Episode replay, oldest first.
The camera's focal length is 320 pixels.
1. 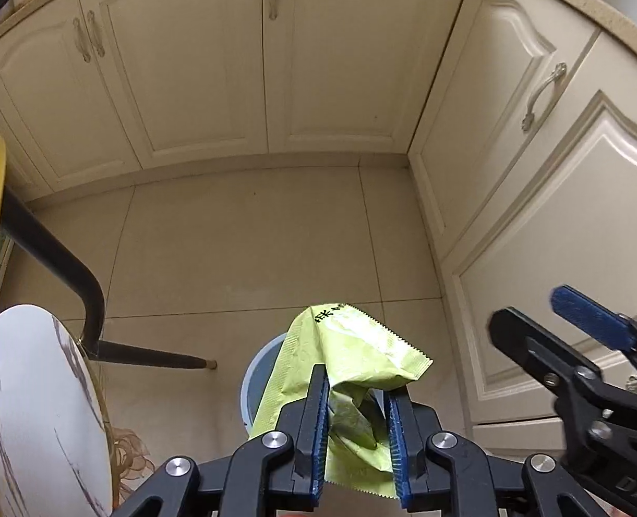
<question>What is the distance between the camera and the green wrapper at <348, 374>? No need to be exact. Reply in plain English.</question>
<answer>The depth of the green wrapper at <348, 374> is 105 mm.</answer>
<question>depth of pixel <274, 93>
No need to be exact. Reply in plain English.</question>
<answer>The camera sees pixel <274, 93> at a depth of 740 mm.</answer>
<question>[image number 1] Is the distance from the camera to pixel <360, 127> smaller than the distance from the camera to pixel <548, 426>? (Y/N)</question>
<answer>N</answer>
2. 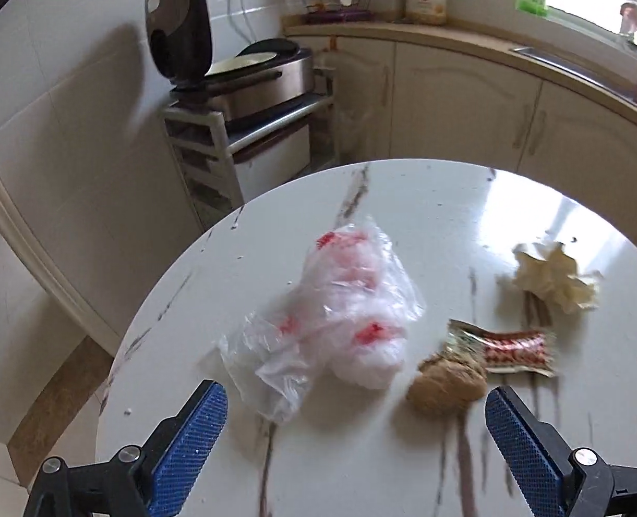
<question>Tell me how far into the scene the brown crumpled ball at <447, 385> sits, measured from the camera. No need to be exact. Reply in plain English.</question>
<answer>Seen from the camera, the brown crumpled ball at <447, 385> lies at a depth of 136 mm.</answer>
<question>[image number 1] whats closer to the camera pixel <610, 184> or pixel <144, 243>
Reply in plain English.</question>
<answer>Comparing pixel <610, 184> and pixel <144, 243>, the smaller distance from the camera belongs to pixel <610, 184>.</answer>
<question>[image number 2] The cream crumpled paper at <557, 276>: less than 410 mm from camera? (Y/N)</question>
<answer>Y</answer>
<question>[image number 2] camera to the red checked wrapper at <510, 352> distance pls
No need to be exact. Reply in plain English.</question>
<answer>The red checked wrapper at <510, 352> has a depth from the camera of 159 mm.</answer>
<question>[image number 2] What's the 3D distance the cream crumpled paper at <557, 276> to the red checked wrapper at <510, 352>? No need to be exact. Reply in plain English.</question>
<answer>Going straight from the cream crumpled paper at <557, 276> to the red checked wrapper at <510, 352> covers 62 mm.</answer>
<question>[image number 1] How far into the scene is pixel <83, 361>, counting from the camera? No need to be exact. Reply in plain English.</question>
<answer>The distance between the camera and pixel <83, 361> comes out to 285 mm.</answer>
